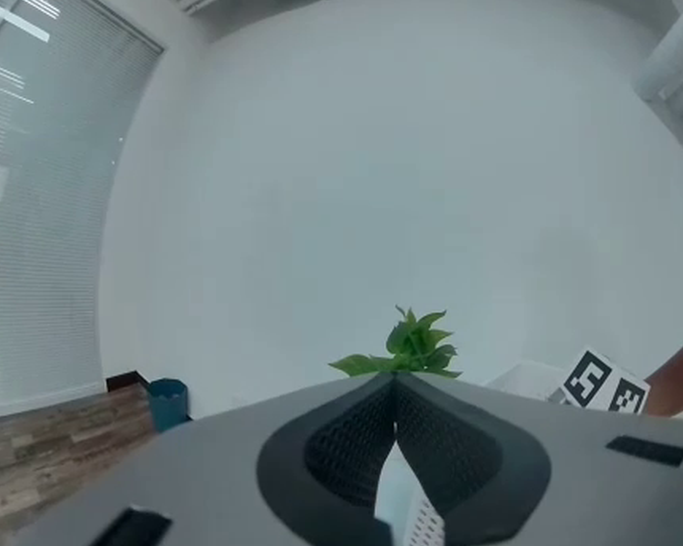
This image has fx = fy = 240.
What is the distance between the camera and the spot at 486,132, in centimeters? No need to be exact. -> ~65 cm
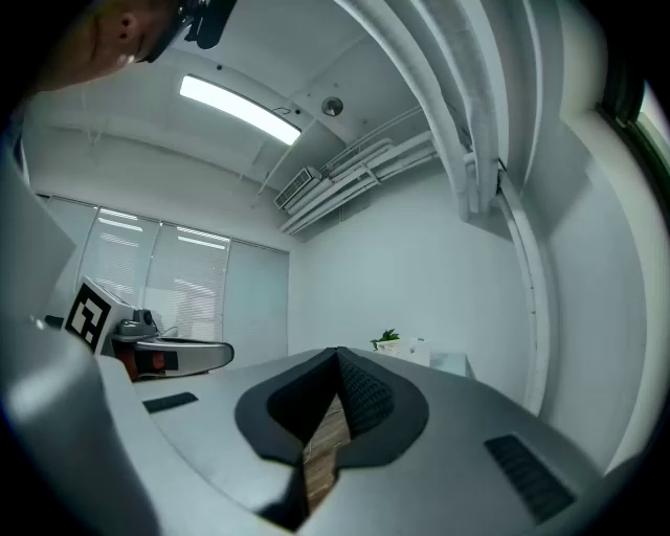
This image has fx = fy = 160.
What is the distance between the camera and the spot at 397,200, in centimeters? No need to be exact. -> ~189 cm
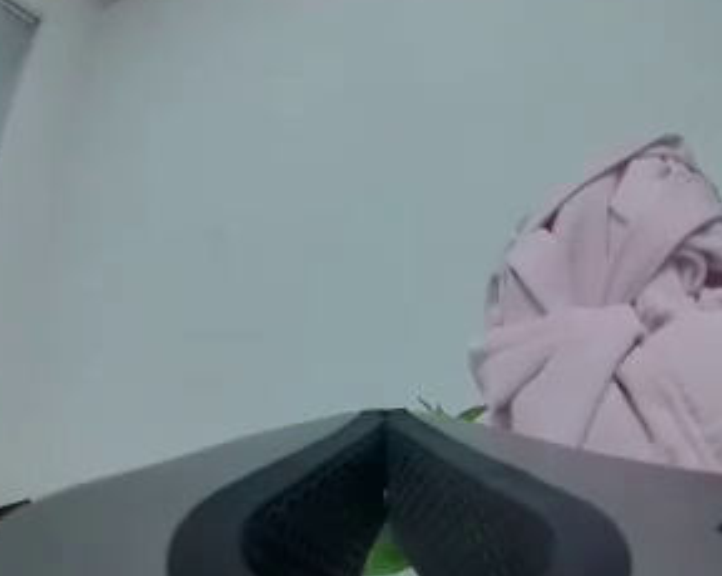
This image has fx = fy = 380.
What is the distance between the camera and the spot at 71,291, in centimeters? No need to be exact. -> ~134 cm
